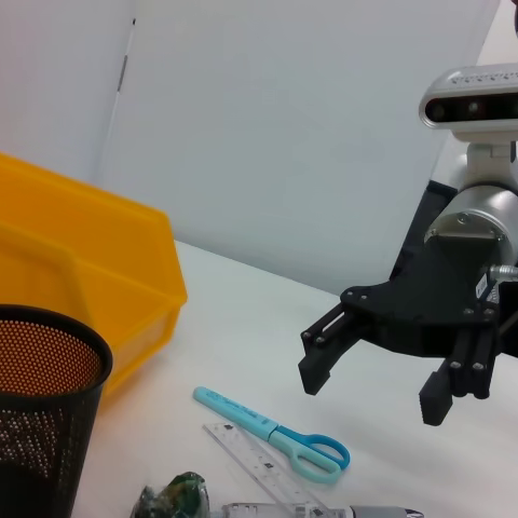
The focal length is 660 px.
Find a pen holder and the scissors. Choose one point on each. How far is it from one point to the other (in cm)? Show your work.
Pen holder: at (15, 375), depth ≈ 34.3 cm
Scissors: at (299, 447), depth ≈ 46.0 cm
Difference across the image ≈ 17.7 cm
Depth difference = 46.0 - 34.3 = 11.7 cm
Straight-line distance = √(difference across the image² + depth difference²) = √(17.7² + 11.7²) = 21.2 cm
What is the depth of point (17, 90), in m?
0.61
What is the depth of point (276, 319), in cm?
67.9
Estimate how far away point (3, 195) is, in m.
0.53
